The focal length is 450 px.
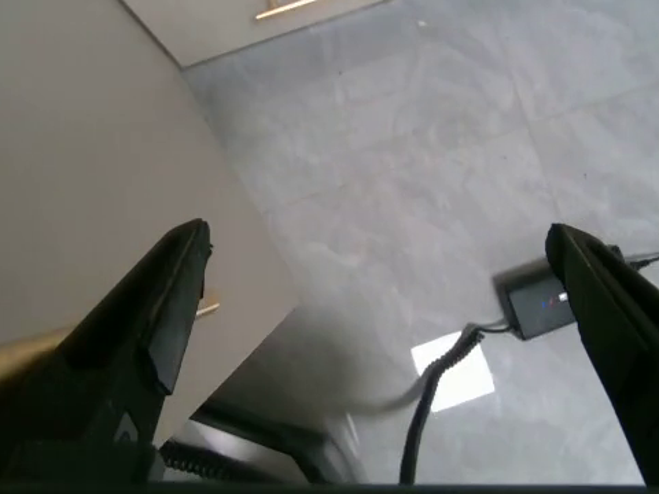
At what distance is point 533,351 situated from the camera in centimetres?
73.1

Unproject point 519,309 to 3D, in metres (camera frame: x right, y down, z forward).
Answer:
(0.301, 0.099, 0.700)

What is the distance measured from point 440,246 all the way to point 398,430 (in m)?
0.321

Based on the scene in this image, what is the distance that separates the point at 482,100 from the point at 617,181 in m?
0.265

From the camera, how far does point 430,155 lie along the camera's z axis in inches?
28.96

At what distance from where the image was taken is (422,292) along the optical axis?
743 mm

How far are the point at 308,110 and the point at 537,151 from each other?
0.387 metres

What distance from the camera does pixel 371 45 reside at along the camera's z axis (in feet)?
2.417

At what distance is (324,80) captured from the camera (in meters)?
0.740

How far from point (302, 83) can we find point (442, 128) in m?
0.243

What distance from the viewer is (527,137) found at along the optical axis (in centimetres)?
73.2

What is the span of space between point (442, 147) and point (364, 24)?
242 mm

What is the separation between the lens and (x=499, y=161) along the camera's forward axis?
2.406 ft

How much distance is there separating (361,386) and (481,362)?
20.2cm

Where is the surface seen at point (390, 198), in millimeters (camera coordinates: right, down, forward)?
(101, -81, 738)

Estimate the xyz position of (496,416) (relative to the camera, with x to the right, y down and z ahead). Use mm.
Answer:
(279, 284, 738)

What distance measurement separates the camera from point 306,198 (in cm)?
74.1

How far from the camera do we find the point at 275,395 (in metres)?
0.764
